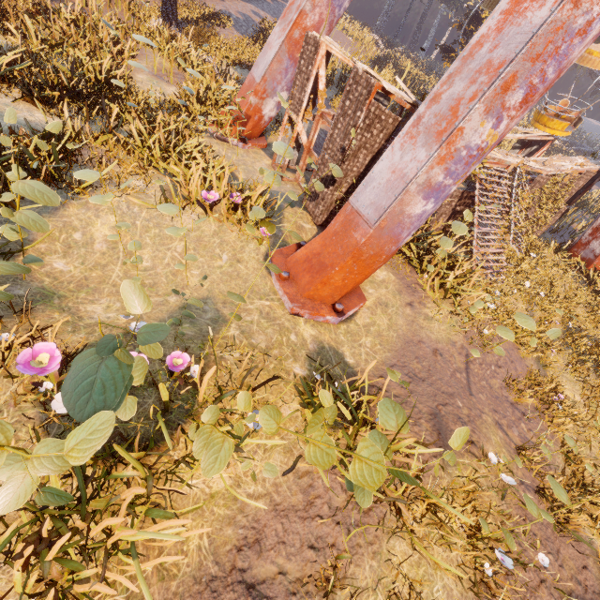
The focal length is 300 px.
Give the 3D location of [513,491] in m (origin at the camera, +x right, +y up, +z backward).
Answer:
(3.93, -3.53, -5.53)

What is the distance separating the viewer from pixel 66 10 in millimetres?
12930

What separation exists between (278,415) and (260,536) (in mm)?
1833

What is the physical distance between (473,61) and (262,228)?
16.5ft

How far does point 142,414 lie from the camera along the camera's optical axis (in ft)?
13.0

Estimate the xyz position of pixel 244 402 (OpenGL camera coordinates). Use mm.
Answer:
(-587, -1081, -3158)

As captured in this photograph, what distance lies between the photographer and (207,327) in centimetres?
574

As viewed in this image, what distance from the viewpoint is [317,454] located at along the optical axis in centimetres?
334

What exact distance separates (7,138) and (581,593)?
462 inches

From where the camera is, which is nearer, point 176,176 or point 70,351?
point 70,351

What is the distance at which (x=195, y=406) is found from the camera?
172 inches

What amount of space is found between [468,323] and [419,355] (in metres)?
2.19

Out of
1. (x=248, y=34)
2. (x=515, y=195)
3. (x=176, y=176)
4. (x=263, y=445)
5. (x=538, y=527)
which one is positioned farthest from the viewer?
(x=248, y=34)

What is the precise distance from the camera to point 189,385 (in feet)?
14.7

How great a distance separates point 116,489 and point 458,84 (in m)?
8.02

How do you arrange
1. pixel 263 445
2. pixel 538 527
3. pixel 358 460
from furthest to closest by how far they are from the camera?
pixel 538 527 > pixel 263 445 > pixel 358 460

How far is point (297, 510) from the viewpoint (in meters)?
4.41

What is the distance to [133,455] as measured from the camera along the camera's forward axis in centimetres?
326

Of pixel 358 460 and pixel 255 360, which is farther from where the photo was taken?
pixel 255 360

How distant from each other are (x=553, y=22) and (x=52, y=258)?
367 inches

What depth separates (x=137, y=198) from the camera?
737cm

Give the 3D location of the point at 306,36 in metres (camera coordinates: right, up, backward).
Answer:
(0.18, 7.67, -8.72)

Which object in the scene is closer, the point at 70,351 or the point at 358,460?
the point at 358,460
